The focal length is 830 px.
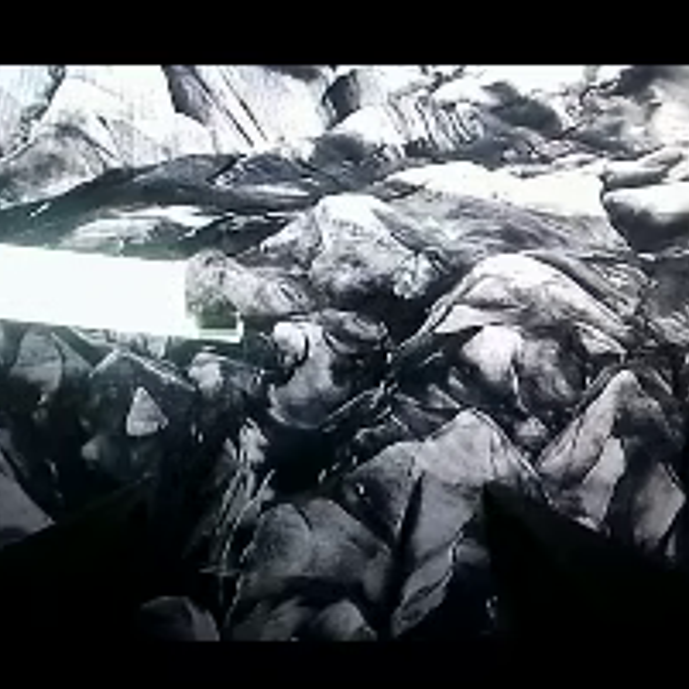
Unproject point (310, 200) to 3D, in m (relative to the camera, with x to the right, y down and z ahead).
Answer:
(-0.013, -0.053, 0.306)

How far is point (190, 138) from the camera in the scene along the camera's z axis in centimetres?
29.8

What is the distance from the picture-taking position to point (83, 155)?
0.296m

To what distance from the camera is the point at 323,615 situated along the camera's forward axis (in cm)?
34.6

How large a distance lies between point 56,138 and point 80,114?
0.041 ft

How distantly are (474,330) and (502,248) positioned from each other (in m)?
0.033

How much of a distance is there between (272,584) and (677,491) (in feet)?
0.562

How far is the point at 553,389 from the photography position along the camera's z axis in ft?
1.080

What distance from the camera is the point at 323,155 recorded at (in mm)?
303

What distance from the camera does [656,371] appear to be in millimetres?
330

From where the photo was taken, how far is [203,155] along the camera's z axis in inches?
11.80

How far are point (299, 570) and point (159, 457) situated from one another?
0.248 feet

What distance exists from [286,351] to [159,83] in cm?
10.8

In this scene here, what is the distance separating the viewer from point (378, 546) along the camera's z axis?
0.341m

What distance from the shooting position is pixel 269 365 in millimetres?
320

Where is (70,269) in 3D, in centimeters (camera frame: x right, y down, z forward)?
(-10.3, -2.8, 30.6)

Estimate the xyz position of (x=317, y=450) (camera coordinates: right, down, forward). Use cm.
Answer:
(-1.1, 4.3, 33.0)

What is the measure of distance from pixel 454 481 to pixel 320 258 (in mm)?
106
